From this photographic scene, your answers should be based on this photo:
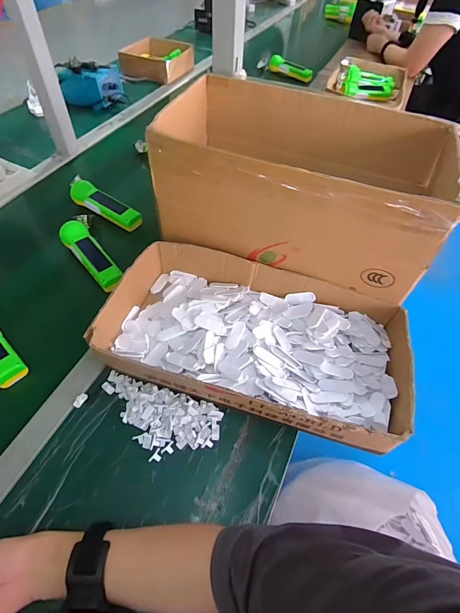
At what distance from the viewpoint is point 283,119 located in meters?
0.572

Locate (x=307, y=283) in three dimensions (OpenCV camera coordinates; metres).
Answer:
(0.127, -0.038, 0.547)

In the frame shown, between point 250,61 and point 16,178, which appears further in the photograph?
point 250,61

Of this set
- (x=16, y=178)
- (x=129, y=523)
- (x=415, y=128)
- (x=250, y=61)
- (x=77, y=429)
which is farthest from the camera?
(x=250, y=61)

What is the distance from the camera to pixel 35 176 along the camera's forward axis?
31.56 inches

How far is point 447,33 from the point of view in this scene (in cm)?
114.7

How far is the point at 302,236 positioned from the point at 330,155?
20.5 centimetres

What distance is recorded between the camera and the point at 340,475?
660 millimetres

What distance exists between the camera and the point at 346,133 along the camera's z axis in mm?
552

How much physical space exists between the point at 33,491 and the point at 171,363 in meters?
0.223

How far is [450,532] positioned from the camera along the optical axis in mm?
1236

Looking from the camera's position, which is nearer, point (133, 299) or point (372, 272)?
point (372, 272)

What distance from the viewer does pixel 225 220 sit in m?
0.529

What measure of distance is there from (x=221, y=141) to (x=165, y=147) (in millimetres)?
228

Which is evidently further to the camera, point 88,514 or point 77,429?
point 77,429

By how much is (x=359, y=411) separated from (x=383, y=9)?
1787mm

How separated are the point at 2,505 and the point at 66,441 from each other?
90mm

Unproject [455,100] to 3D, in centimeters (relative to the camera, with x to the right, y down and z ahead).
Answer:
(85.3, -78.0, 127.2)

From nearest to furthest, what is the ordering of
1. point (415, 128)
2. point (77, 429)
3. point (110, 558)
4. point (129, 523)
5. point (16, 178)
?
point (110, 558), point (129, 523), point (77, 429), point (415, 128), point (16, 178)

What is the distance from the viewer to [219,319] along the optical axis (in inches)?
20.77

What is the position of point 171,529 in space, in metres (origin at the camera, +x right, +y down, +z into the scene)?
(-0.064, 0.243, 0.366)

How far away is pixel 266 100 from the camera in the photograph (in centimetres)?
55.8

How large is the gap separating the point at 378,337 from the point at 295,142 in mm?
368
